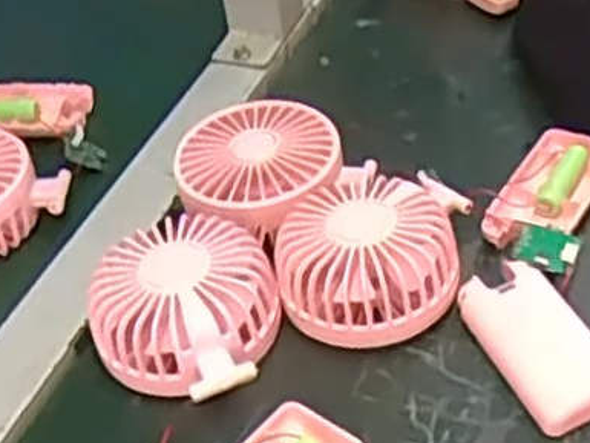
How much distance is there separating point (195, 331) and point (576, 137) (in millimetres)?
239

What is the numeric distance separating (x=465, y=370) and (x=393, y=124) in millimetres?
193

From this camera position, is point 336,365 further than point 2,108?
No

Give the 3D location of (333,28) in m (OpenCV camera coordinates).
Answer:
(0.026, -0.130, 0.706)

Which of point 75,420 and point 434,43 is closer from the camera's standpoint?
point 75,420

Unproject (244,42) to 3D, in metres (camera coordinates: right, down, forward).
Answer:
(-0.032, -0.116, 0.681)

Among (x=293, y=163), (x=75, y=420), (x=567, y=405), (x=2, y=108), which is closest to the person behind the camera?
(x=567, y=405)

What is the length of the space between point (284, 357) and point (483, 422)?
0.10 metres

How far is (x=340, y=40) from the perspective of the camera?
69.6 centimetres

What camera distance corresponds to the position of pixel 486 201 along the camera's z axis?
1.747 feet

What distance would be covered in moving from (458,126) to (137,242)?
214 millimetres

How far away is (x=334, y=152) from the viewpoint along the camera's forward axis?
552 mm

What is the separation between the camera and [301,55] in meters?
0.68

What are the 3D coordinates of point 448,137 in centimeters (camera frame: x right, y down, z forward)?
(9.0, -5.0, 61.1)

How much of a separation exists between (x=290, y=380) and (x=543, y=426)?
116 mm

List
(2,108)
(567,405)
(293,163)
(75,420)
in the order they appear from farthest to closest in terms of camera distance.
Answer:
(2,108) → (293,163) → (75,420) → (567,405)

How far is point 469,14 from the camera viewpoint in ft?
2.29

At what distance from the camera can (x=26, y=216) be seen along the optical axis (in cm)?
57.3

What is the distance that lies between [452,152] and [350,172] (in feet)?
0.28

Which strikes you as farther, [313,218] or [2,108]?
[2,108]

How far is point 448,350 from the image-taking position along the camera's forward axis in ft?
1.59

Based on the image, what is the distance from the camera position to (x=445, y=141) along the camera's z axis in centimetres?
61.0

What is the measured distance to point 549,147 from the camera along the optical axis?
0.57 meters
